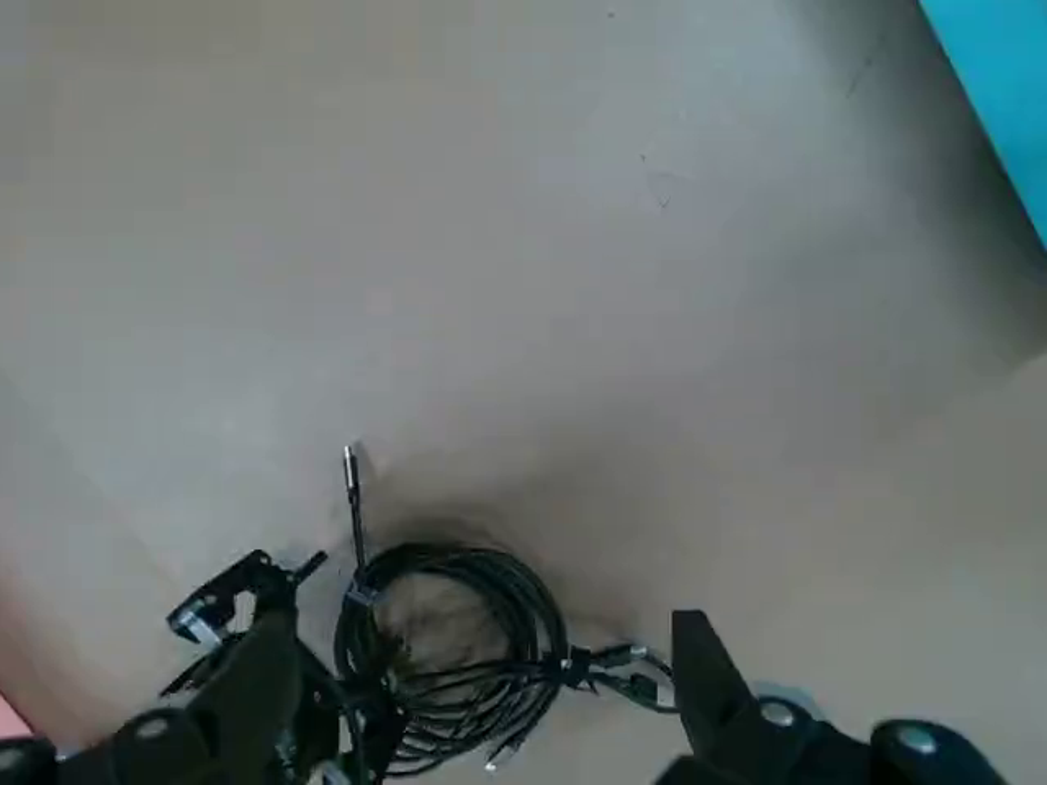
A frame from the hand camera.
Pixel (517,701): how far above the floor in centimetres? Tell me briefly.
Relative to the floor, the height of pixel (517,701) is 1.9 centimetres.
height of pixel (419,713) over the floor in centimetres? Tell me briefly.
Relative to the floor, the height of pixel (419,713) is 1.8 centimetres.
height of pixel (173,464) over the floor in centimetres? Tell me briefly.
Pixel (173,464) is 0.0 centimetres above the floor.
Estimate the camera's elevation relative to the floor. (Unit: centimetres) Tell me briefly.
The camera is 39.8 centimetres above the floor.
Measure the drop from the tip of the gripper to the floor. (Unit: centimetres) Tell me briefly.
The tool tip's height over the floor is 25.8 centimetres.
